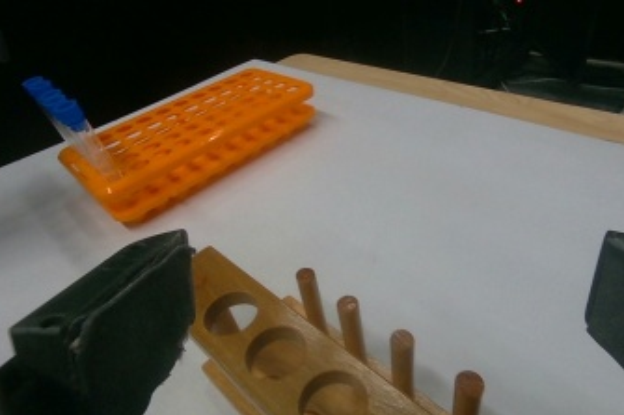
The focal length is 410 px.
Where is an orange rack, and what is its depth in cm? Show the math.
Position in the image: (196, 134)
Edge pixels: (89, 192), (311, 86)
Span in the image = √((311 - 89)² + (192 - 86)²) = 246 px
Actual span ≈ 24.0 cm
Depth = focal length × actual span / span in the image = 410 × 24.0 / 246 = 40.0 cm
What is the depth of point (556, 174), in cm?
34.6
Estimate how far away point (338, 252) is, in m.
0.31
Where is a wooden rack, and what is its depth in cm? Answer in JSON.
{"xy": [326, 378], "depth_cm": 14.3}
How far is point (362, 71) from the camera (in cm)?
62.6
